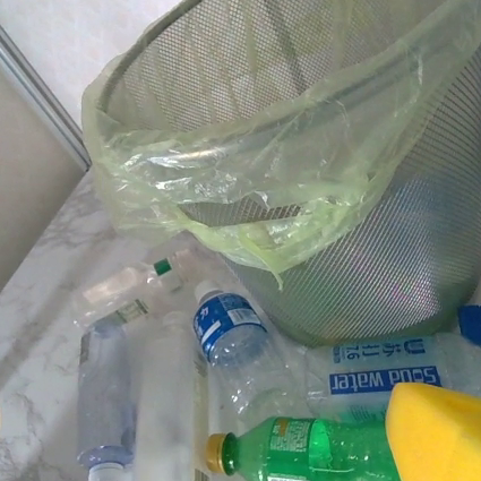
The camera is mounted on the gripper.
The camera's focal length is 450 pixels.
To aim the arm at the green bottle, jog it 7.4 cm to the right and 20.5 cm down.
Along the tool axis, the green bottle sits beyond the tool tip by 14.9 cm.
